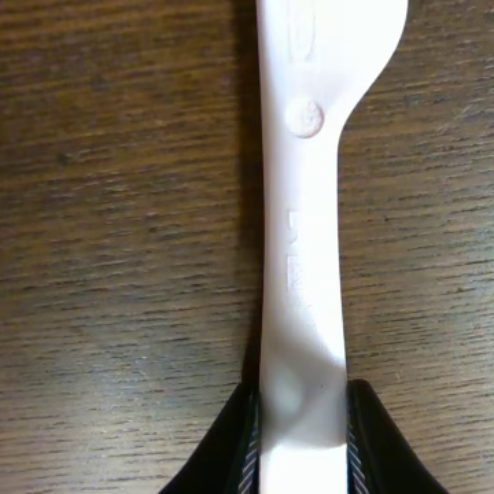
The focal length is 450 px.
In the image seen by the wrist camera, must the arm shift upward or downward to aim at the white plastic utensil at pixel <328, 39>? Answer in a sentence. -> In this camera frame, the fingers aim at the white plastic utensil at pixel <328, 39> once they move up.
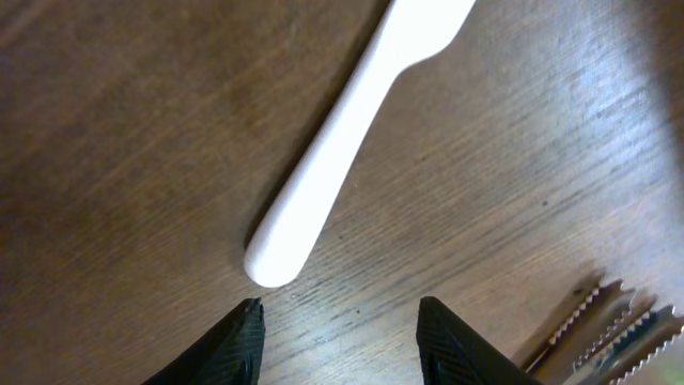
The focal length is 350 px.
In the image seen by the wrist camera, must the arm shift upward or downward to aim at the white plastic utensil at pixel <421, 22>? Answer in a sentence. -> In this camera frame, the fingers aim at the white plastic utensil at pixel <421, 22> once they move up.
